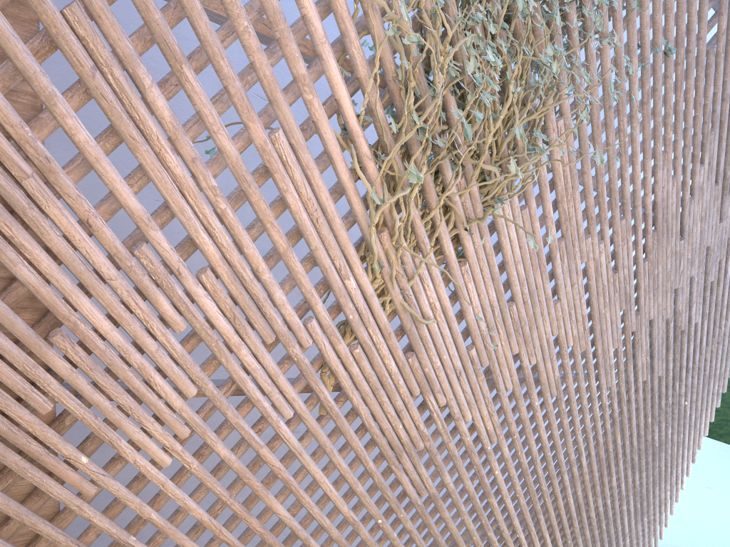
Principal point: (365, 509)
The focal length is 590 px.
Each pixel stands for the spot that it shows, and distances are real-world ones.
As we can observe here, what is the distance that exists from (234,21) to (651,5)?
3937 millimetres

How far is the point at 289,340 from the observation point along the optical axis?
148cm

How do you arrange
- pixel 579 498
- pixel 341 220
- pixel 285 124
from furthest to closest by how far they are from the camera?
pixel 579 498, pixel 341 220, pixel 285 124

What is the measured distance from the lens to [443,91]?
1.45 meters

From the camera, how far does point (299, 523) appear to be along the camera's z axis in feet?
6.21

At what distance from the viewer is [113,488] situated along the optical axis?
1320mm

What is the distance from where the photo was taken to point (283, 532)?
3677 millimetres

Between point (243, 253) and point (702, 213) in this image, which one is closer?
point (243, 253)

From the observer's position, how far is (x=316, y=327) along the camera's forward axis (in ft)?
4.99

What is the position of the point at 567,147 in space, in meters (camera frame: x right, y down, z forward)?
(0.67, -1.20, 1.94)

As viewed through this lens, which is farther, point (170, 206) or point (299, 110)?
point (299, 110)

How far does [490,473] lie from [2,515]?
1879 mm

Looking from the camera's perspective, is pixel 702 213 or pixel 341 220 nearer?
pixel 341 220

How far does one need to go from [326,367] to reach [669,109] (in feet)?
5.97

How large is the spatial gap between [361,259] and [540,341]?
989 mm

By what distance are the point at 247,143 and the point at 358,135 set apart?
0.28 metres

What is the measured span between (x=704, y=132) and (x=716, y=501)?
5802 mm

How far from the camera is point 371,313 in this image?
166 cm

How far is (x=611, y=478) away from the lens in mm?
3475

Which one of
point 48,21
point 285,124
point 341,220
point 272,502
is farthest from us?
point 272,502

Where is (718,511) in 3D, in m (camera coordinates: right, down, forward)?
(4.19, 0.02, 6.95)

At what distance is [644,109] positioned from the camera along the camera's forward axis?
2157mm

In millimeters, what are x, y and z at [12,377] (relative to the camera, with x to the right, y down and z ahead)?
(-656, -246, 1092)
